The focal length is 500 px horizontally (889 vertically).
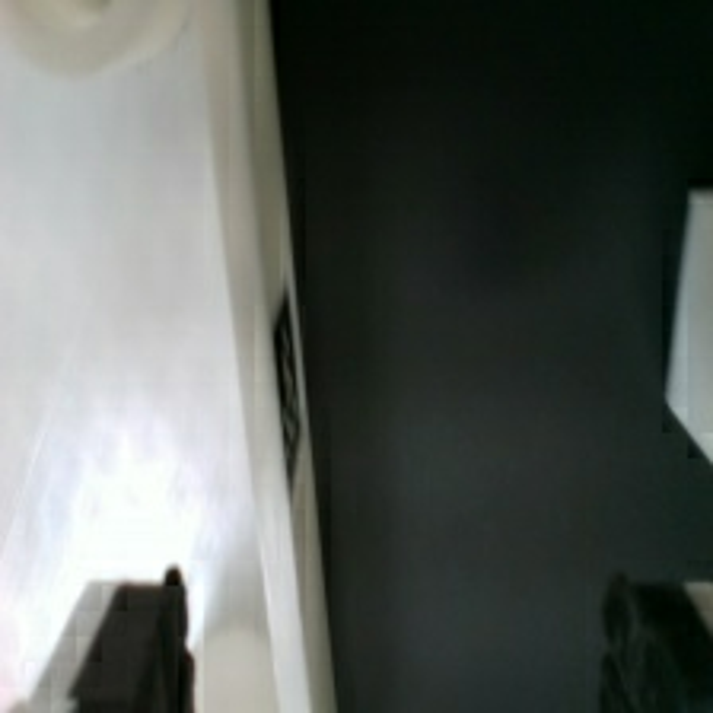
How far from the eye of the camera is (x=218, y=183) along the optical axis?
10.8 cm

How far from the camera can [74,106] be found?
105 millimetres

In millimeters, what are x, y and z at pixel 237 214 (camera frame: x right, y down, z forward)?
(-26, -16, 106)

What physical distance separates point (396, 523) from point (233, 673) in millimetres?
51

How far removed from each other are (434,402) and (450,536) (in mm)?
22

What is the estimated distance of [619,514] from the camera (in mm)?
128

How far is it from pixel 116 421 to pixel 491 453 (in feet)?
0.30

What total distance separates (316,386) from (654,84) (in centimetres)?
8.3

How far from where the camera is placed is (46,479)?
12.5cm

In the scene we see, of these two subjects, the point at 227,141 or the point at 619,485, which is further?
the point at 619,485

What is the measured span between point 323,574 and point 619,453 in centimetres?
7.6

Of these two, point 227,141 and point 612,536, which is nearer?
point 227,141

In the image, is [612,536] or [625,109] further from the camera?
[612,536]

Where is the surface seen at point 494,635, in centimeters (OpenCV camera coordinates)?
(3.6, 4.3, 13.6)

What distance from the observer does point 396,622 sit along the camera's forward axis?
13.5cm

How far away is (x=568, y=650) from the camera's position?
137 millimetres

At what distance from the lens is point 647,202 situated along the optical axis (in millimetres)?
113

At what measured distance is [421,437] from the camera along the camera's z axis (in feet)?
0.41

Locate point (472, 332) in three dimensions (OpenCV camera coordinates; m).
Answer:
(0.026, -0.002, 0.118)

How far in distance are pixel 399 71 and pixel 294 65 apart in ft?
0.07

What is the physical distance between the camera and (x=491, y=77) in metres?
0.11
